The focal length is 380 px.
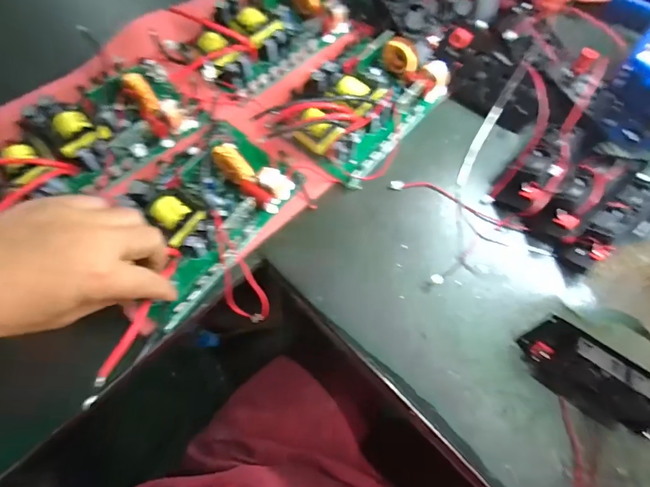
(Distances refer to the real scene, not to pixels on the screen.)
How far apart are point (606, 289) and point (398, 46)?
0.334 metres

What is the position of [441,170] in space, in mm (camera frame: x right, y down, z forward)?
(134, -84, 434)

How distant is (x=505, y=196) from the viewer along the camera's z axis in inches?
16.19

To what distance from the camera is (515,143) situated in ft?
1.497

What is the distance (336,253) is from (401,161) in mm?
137

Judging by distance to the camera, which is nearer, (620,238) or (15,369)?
(620,238)

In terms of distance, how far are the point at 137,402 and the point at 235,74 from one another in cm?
92.6

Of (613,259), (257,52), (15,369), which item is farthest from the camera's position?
(15,369)

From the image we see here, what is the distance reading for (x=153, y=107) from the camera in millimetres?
434

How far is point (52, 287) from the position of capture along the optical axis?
0.243 m

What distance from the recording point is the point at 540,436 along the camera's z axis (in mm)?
334

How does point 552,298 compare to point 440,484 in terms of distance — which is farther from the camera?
point 440,484

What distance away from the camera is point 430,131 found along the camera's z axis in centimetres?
45.5

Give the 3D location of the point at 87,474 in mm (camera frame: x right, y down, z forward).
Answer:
(-597, 583, 955)

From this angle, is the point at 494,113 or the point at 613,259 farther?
the point at 494,113

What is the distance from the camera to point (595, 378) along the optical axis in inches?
12.47

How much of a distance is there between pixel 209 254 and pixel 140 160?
139 millimetres

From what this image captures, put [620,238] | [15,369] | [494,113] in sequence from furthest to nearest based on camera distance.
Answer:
[15,369]
[494,113]
[620,238]

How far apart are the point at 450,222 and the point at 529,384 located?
170 millimetres

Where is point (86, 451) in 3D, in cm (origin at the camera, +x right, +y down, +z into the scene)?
(-60.3, 52.6, 96.0)

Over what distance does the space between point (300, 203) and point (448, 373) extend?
0.225 m

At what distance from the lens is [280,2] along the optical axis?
1.695ft

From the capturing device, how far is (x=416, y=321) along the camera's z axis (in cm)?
37.0
